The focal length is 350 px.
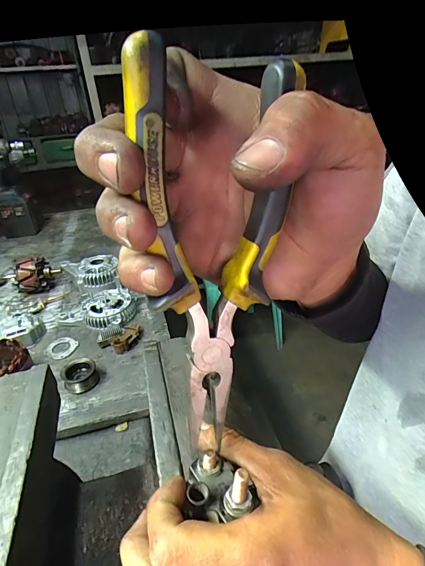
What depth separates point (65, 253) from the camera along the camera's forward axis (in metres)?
1.18

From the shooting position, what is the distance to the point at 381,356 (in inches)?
12.22

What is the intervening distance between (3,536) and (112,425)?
15.73 inches

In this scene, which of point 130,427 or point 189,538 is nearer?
point 189,538

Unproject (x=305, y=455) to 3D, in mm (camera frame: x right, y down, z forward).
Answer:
(407, 760, 1519)

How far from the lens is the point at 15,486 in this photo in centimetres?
22.5

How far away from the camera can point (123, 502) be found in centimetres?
33.0

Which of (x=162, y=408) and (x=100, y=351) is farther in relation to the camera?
(x=100, y=351)

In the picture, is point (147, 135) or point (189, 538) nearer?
point (147, 135)

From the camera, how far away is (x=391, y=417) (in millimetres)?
295

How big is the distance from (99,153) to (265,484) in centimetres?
19.7

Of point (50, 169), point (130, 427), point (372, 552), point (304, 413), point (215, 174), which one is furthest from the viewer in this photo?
point (50, 169)

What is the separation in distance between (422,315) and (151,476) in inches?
11.54

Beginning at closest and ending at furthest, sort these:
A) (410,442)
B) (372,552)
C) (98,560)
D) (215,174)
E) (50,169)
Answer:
(215,174) < (372,552) < (410,442) < (98,560) < (50,169)

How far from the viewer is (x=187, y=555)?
162mm

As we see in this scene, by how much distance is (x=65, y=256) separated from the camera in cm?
115.4

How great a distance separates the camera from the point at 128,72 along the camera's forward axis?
116 mm

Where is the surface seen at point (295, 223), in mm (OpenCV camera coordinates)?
(38, -27, 158)

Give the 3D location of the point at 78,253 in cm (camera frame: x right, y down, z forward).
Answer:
(-45.2, -10.1, 116.5)

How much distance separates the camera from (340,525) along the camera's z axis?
189 millimetres

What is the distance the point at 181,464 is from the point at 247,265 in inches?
6.23

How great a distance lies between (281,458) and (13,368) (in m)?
0.55

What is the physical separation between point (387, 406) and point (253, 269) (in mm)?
233
